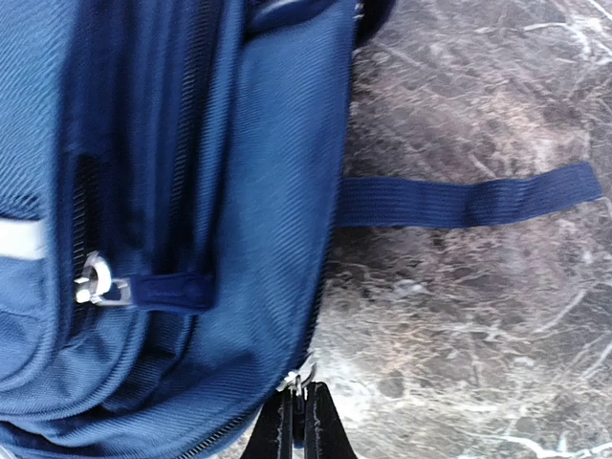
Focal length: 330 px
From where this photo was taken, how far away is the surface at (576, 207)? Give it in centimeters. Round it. 14 cm
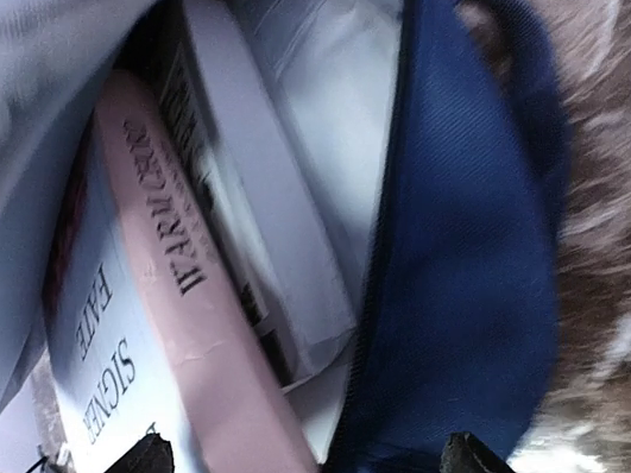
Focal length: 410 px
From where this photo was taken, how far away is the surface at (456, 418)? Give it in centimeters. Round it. 13 cm
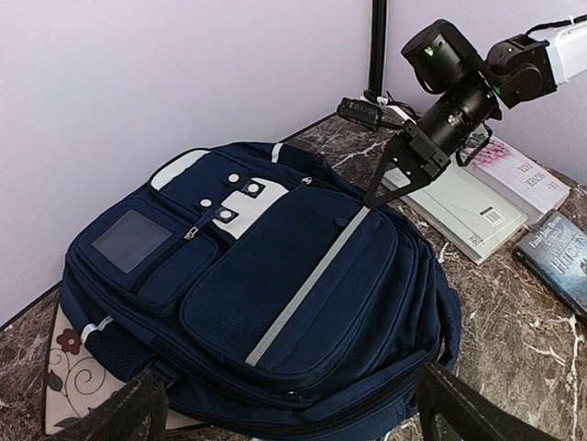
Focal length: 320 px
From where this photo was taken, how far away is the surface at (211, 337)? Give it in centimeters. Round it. 26 cm
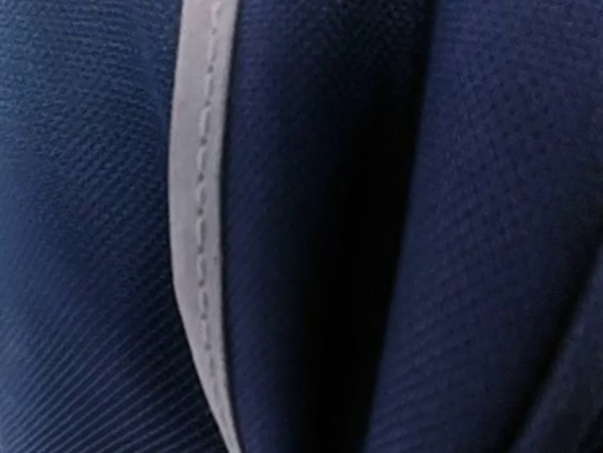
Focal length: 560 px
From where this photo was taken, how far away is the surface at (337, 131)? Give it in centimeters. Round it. 7 cm
